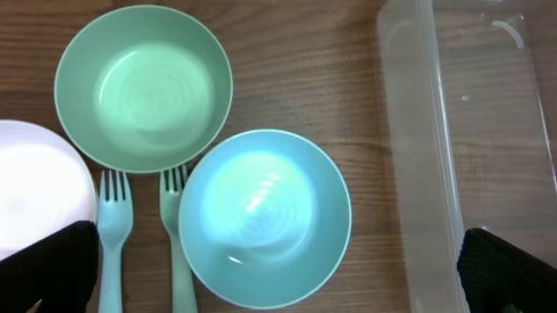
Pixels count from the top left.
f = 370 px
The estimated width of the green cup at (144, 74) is 12.0 centimetres.
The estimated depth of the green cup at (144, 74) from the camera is 30.0 centimetres.
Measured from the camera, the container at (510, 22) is 37.1 centimetres away.
